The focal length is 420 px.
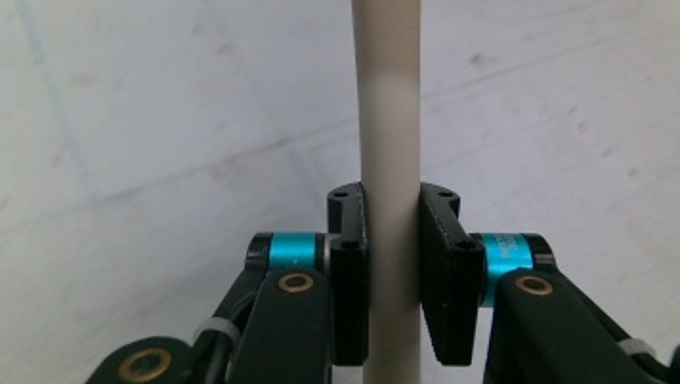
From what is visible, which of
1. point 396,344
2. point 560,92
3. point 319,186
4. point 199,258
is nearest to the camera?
point 396,344

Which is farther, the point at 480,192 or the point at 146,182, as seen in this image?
the point at 480,192

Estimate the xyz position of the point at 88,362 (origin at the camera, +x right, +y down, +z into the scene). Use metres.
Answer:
(-0.065, 0.044, 0.108)

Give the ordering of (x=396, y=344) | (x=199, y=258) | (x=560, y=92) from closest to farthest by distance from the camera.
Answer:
1. (x=396, y=344)
2. (x=199, y=258)
3. (x=560, y=92)

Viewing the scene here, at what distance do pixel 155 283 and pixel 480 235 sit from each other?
0.091 meters

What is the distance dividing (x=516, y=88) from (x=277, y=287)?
17.0cm

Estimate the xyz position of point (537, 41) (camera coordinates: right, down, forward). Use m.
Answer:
(0.104, -0.079, 0.216)

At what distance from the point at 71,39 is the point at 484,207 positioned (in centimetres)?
16.4

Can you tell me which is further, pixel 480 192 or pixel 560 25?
pixel 560 25

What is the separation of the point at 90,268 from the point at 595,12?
284 millimetres

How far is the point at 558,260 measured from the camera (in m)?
0.156

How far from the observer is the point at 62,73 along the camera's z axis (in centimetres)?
14.4

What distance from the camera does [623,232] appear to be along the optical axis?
170mm

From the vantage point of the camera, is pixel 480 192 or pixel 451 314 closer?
pixel 451 314

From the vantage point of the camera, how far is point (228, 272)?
4.97 inches

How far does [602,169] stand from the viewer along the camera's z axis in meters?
0.184

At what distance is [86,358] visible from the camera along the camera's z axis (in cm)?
10.8

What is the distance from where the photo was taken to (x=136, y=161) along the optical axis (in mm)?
136

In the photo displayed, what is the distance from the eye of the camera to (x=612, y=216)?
0.172 metres

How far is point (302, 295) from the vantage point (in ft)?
0.220

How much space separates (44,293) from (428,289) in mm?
102

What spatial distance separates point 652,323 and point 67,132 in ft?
0.717

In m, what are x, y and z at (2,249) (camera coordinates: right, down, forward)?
(-0.093, 0.016, 0.115)
